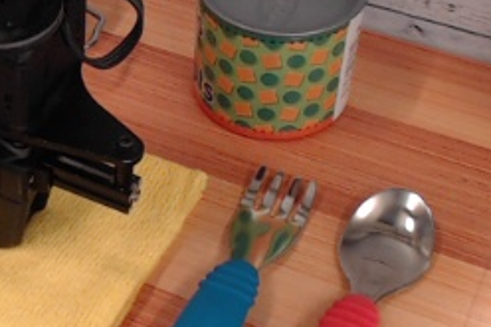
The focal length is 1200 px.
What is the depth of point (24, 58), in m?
0.38
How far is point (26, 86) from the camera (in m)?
0.39
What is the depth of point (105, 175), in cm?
41.5
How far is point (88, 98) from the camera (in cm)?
41.5
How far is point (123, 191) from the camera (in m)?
0.41
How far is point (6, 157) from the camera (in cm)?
42.7
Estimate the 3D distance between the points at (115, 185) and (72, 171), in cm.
1.7
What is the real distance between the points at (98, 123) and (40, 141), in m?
0.02
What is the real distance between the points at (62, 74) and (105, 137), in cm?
3.0
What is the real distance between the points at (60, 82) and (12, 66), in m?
0.04
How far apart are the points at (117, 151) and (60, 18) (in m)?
0.05
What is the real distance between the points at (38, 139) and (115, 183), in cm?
3.1
